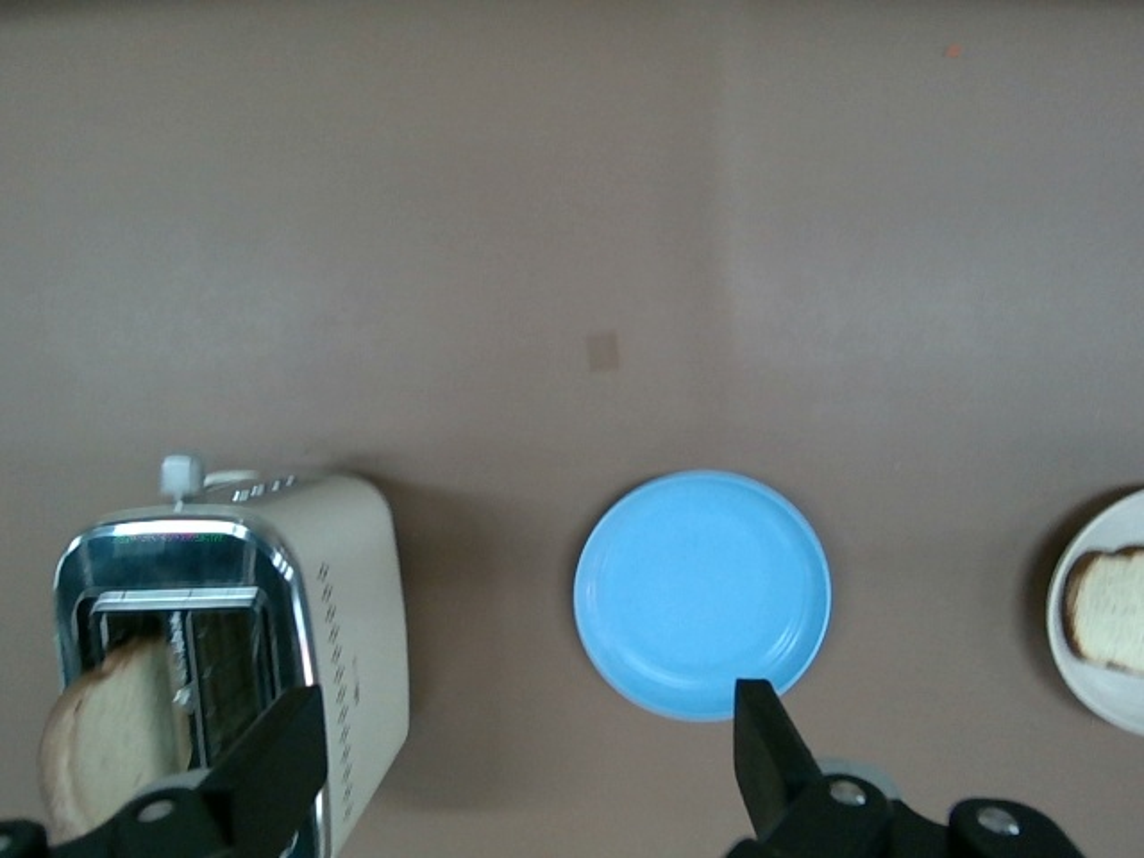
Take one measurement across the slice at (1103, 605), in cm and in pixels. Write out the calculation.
Real size ≈ 8.8 cm
Edges: (1103, 553), (1103, 665)
Size in pixels = 665 - 553 = 112 px
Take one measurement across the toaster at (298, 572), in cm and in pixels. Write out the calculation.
Real size ≈ 20.2 cm
Edges: (178, 730), (368, 483)
Size in pixels = √((368 - 178)² + (730 - 483)²) = 312 px
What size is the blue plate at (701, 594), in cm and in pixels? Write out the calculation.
Real size ≈ 19.8 cm
Edges: (574, 596), (830, 596)
Size in pixels = 830 - 574 = 256 px
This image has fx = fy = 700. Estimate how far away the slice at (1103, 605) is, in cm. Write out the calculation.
Depth = focal length × real size / size in pixels = 700 × 8.8 / 112 = 55.0 cm
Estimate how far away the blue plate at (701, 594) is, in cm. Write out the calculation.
Depth = focal length × real size / size in pixels = 700 × 19.8 / 256 = 54.1 cm
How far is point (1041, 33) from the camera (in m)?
0.506
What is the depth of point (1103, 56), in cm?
50.5
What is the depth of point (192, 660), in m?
0.403
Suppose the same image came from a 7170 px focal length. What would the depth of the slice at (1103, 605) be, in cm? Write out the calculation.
Depth = focal length × real size / size in pixels = 7170 × 8.8 / 112 = 563.4 cm
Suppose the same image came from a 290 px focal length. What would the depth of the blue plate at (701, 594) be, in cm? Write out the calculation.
Depth = focal length × real size / size in pixels = 290 × 19.8 / 256 = 22.4 cm
